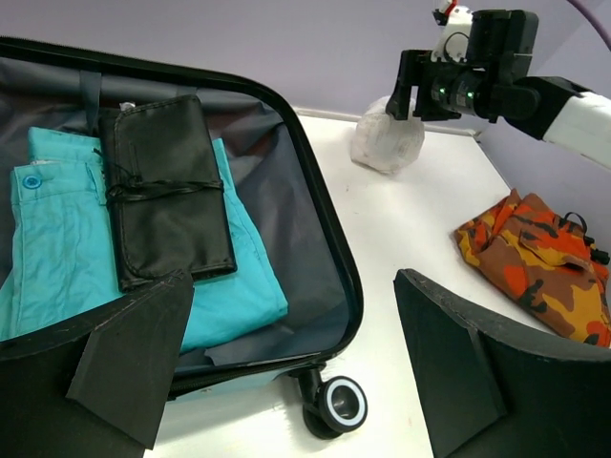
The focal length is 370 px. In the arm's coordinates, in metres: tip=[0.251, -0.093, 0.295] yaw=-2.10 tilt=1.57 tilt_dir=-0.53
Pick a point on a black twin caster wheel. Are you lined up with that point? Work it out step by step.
Black twin caster wheel: pixel (336, 401)
Going straight down, the gripper lands at: (201, 429)
Offset right in the picture: about 0.127 m
Offset up in the picture: about 0.027 m
Picture right, in the arm's axes = (cos(yaw), sin(yaw)) = (cos(-2.10), sin(-2.10)) = (-0.505, -0.863)
Picture up, in the arm's axes = (-sin(yaw), cos(yaw)) = (0.863, -0.505)
Move = offset right * picture right + offset up * picture up = 0.127 * (-0.505, -0.863) + 0.027 * (0.863, -0.505) = (-0.041, -0.123) m
Target = tip + move = (0.251, -0.093) + (-0.041, -0.123) = (0.210, -0.216) m
Distance to move = sqrt((-0.041)^2 + (-0.123)^2) = 0.130 m
Lined up (within 0.02 m)? 0.130 >= 0.02, so no
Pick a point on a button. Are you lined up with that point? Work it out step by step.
Button: pixel (32, 181)
Going straight down, the gripper lands at: (201, 429)
Offset right in the picture: about -0.220 m
Offset up in the picture: about 0.207 m
Picture right, in the arm's axes = (cos(yaw), sin(yaw)) = (cos(-2.10), sin(-2.10)) = (-0.505, -0.863)
Picture up, in the arm's axes = (-sin(yaw), cos(yaw)) = (0.863, -0.505)
Move = offset right * picture right + offset up * picture up = -0.220 * (-0.505, -0.863) + 0.207 * (0.863, -0.505) = (0.290, 0.085) m
Target = tip + move = (0.251, -0.093) + (0.290, 0.085) = (0.541, -0.008) m
Distance to move = sqrt(0.290^2 + 0.085^2) = 0.302 m
Lined up (within 0.02 m)? 0.302 >= 0.02, so no
